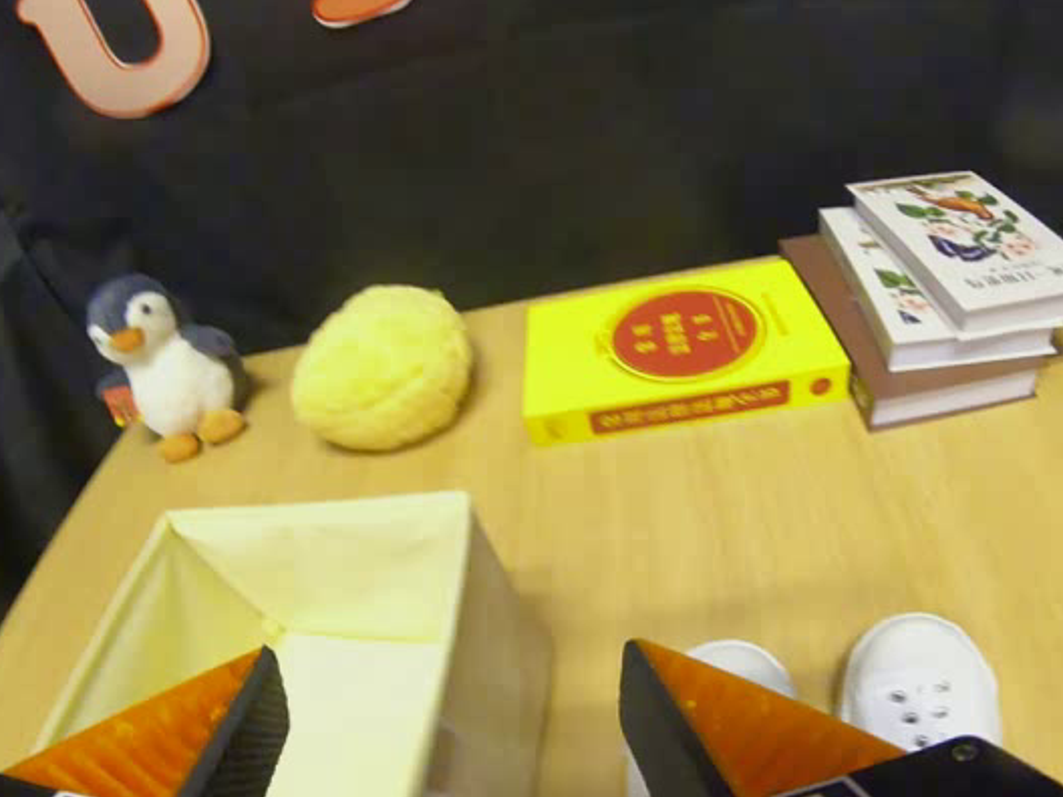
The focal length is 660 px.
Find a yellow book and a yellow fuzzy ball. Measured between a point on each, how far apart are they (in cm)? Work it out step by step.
Yellow book: at (681, 349), depth ≈ 53.2 cm
Yellow fuzzy ball: at (383, 367), depth ≈ 54.1 cm
Gap across the image ≈ 25.1 cm
Depth gap = 54.1 - 53.2 = 0.9 cm
Distance = √(gap across the image² + depth gap²) = √(25.1² + 0.9²) = 25.1 cm
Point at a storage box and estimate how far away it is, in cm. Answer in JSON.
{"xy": [343, 735], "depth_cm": 35.3}
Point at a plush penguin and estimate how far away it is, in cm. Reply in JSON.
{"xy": [166, 367], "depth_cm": 67.1}
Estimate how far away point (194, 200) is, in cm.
87.5
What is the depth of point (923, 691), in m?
0.22
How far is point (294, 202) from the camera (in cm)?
84.5
